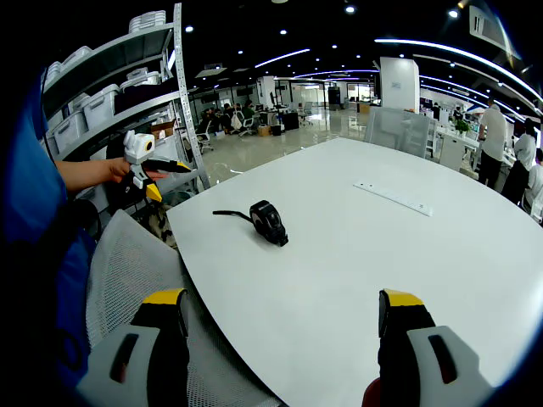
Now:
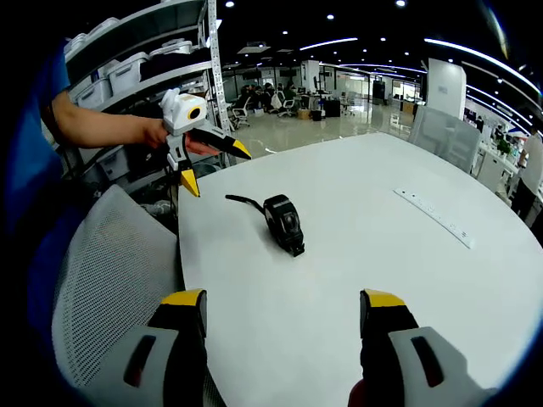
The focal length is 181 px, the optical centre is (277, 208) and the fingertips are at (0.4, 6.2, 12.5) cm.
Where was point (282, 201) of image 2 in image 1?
[264, 204]
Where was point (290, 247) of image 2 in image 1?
[277, 239]
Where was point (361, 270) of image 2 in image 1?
[341, 254]
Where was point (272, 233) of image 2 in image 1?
[259, 232]
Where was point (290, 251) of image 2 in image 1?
[277, 243]
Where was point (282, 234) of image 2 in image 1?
[268, 230]
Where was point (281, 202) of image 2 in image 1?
[264, 205]
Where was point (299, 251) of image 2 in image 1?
[284, 241]
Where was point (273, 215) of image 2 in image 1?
[260, 216]
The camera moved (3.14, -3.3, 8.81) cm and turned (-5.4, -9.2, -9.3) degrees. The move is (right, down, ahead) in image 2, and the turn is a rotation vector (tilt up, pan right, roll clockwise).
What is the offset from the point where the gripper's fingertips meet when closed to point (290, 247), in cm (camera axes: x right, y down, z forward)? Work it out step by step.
In image 1: (277, 239)
Lens distortion: small
With the camera's turn undone = (277, 239) rotated by (5.4, 9.2, 9.3) degrees = (302, 224)
Shift in y = 224 - 247 = -23 px
Pixels from centre = 224 - 208 = 16 px
Depth = (focal length · move down - pixels from centre · move ahead) / shift = (181 · (-3.3) - 16 · 8.81) / (-23) = (-597.3 - 140.96) / (-23) = -738.26 / (-23) = 32.1 cm
Right of the camera ≈ 2.3 cm
Down from the camera ≈ 7.1 cm
From the fingertips = (right, down, depth) - fingertips = (2.3, 7.1, 32.1) - (0.4, 6.2, 12.5) = (1.9, 0.9, 19.6) cm
Between the fingers? no
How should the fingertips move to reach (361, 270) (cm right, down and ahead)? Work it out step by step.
In image 1: (341, 254)
Lens distortion: too large to triangulate
Depth ≈ 27.6 cm
Right of the camera ≈ 14.6 cm
Down from the camera ≈ 10.9 cm
From the fingertips = (right, down, depth) - fingertips = (14.6, 10.9, 27.6) - (0.4, 6.2, 12.5) = (14.2, 4.7, 15.1) cm
Between the fingers? no
